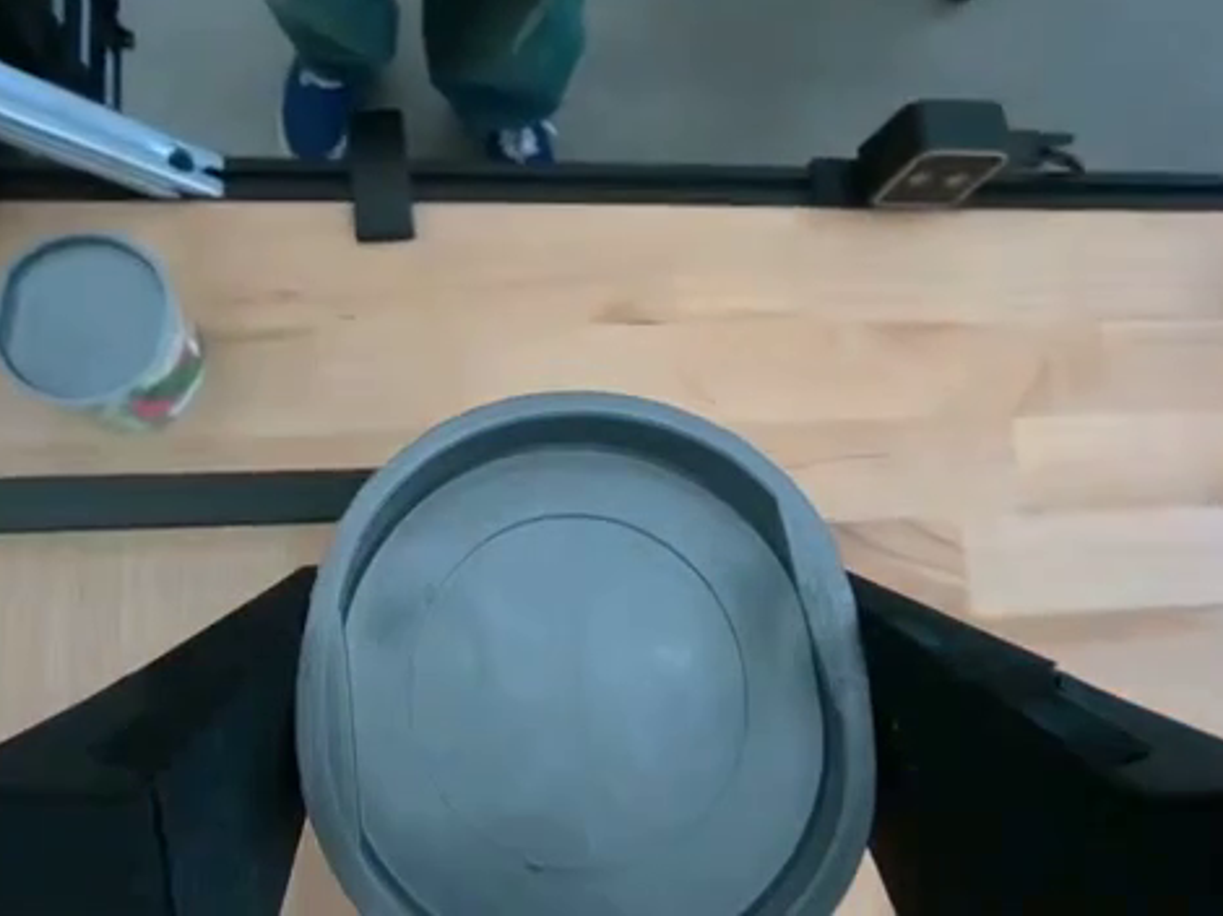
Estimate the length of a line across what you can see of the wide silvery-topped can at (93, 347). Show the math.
True size: about 6.3 cm
Edges: (71, 407), (133, 244)
Size in the image = sqrt((133 - 71)^2 + (407 - 244)^2) = 174 px
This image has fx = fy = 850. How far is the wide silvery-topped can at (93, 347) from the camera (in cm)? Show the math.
Depth = focal length * true size / size in the image = 850 * 6.3 / 174 = 30.8 cm
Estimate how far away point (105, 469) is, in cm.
33.6
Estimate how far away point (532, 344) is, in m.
0.37
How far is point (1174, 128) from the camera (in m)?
1.46
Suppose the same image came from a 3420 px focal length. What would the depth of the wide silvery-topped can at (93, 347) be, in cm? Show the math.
Depth = focal length * true size / size in the image = 3420 * 6.3 / 174 = 123.8 cm
